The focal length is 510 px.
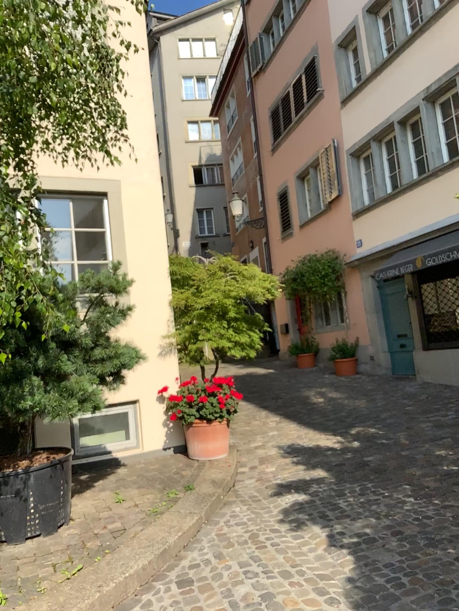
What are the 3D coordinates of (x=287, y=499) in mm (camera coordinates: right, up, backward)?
(454, -1571, -4129)

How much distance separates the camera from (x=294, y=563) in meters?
3.05

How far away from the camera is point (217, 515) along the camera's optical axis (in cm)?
386

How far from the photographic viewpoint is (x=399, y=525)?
3428 millimetres

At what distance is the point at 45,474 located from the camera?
3561 mm

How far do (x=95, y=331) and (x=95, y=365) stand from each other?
24 centimetres

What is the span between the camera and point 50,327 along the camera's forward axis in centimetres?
352

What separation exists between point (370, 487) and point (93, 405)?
2313 mm

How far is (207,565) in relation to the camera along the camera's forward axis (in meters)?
3.14

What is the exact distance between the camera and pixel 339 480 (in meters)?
4.45

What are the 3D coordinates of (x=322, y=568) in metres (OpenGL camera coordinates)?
(0.53, -1.53, -2.97)

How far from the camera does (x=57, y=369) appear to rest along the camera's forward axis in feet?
11.7

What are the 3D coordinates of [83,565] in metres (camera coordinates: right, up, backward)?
(-0.87, -1.55, -3.03)

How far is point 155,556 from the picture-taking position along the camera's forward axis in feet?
10.6
